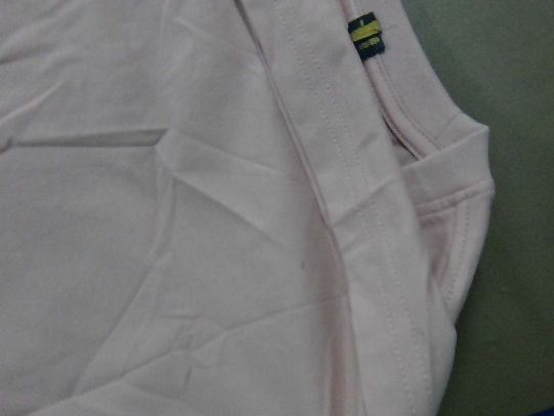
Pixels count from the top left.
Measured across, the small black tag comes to 1.2 centimeters.
